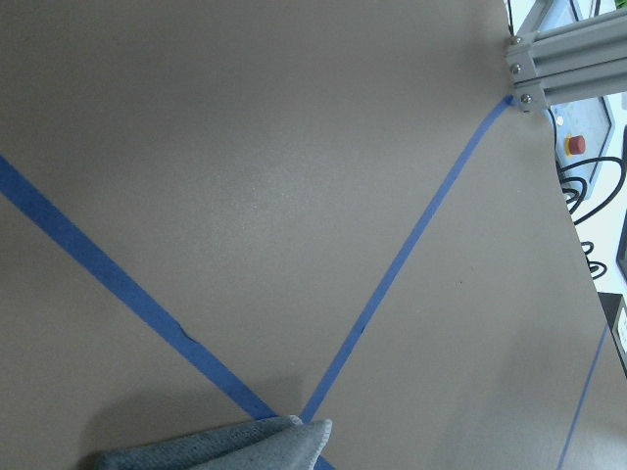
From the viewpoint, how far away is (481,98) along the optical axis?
1.298ft

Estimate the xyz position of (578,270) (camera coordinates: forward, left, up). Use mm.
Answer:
(547, -319, -41)

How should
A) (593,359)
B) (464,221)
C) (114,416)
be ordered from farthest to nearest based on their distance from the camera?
(593,359) → (464,221) → (114,416)

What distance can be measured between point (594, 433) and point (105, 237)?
0.657 meters

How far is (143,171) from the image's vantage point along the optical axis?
0.208 m

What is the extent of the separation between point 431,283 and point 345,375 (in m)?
0.108

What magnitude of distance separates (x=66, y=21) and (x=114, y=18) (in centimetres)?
2.0

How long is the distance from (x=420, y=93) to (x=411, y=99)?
1.2 centimetres

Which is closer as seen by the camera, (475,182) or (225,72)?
(225,72)

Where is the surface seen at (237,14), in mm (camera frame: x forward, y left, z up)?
(239, 40, 117)

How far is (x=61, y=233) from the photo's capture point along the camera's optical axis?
187mm

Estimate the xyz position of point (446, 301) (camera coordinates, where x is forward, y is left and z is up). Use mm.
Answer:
(368, -107, -52)

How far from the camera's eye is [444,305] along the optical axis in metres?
0.366

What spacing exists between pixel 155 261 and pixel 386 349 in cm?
17.8

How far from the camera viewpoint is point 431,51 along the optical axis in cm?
34.9

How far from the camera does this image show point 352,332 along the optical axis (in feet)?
0.977

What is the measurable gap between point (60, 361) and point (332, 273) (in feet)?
0.509

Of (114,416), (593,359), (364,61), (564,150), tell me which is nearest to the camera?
(114,416)

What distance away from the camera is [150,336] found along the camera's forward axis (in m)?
0.211

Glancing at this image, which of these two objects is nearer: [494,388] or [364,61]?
[364,61]

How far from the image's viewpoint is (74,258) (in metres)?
0.190

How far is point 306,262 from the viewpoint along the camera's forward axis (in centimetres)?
27.2

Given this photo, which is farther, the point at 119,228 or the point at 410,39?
the point at 410,39
